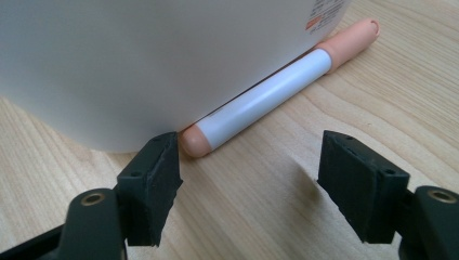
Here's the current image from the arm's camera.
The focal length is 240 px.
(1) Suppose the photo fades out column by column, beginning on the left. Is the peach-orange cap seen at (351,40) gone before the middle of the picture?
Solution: no
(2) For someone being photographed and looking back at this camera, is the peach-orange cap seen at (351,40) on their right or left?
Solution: left
